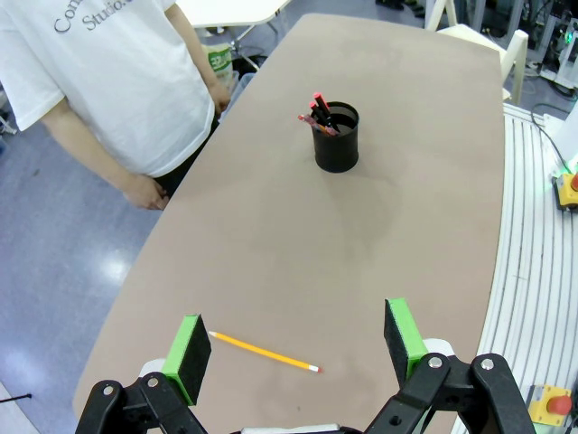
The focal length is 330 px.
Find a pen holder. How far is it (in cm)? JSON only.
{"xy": [336, 151], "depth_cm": 54.1}
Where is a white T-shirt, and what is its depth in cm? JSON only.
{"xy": [107, 54], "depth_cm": 51.6}
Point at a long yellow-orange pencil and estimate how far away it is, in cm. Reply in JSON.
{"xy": [221, 336], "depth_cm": 48.1}
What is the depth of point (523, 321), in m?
0.525
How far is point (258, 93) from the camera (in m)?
0.729
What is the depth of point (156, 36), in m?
0.605
